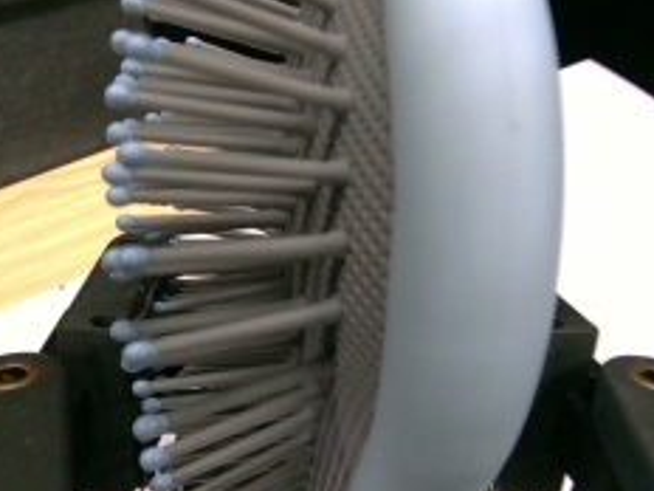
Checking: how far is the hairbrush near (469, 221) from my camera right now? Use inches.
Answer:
2.2 in or so.
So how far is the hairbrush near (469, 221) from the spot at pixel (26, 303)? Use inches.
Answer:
Roughly 10.7 in in a straight line.
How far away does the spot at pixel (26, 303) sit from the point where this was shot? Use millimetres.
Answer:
Close to 278 mm.
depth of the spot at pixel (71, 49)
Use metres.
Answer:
The depth is 1.402 m.
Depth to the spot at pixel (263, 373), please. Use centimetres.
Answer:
About 8.0 cm from the camera.
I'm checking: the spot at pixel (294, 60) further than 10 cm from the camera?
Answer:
No
